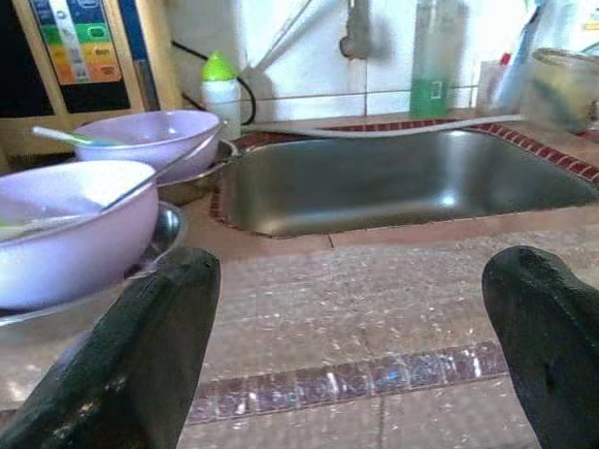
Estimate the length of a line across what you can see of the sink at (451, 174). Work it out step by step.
True size ≈ 41.9 cm
Opposite edges: (218, 194), (587, 163)
Size in pixels = √((587 − 218)² + (194 − 163)²) = 370 px
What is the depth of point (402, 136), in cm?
63.4
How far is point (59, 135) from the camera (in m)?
0.354
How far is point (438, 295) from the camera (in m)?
0.260
